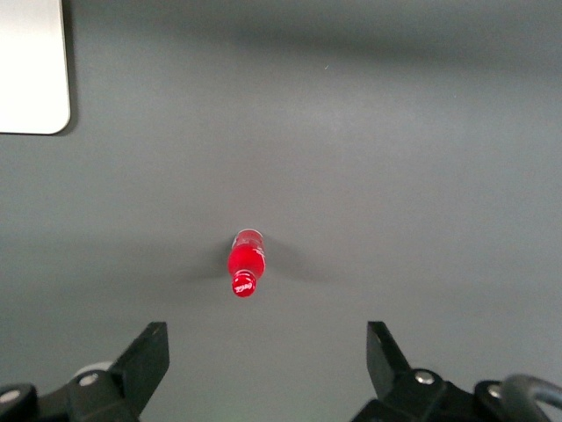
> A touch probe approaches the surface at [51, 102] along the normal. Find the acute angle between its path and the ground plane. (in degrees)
90
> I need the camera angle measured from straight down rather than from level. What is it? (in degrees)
10
